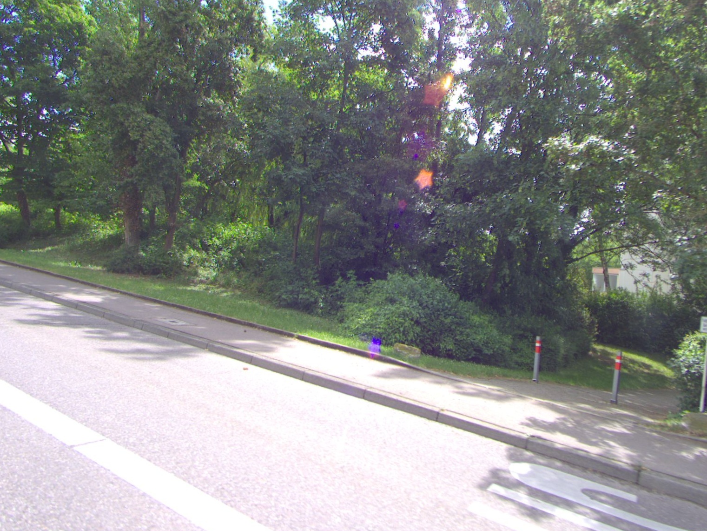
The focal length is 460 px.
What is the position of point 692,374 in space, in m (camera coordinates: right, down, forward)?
(5.45, 1.68, 7.01)

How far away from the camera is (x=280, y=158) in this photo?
1657cm

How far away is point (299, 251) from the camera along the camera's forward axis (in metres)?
20.4

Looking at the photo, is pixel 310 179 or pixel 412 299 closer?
pixel 412 299

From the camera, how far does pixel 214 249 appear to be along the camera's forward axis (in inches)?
800

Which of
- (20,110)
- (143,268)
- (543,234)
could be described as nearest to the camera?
(543,234)

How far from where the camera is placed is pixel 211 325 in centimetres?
930

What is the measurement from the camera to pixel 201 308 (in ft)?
35.7

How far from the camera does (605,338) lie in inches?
932

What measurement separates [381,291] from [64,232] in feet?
75.2

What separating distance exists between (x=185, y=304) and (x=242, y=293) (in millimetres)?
5481

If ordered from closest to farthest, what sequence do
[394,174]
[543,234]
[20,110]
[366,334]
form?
1. [366,334]
2. [543,234]
3. [394,174]
4. [20,110]

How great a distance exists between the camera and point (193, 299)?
40.9ft

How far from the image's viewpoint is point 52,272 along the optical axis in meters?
14.6

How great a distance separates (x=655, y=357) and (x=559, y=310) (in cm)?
1055

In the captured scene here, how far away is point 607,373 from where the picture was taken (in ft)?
50.2

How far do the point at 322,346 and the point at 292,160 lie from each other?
8.50 meters

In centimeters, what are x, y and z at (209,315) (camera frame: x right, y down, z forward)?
(-316, 106, 1034)

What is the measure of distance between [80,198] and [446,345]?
1923 centimetres

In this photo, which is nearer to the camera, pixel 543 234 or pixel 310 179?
pixel 543 234

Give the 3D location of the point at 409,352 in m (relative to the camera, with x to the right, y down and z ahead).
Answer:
(1.04, 1.53, 8.31)

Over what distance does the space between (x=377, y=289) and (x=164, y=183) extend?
8366mm

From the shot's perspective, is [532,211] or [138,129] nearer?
[532,211]
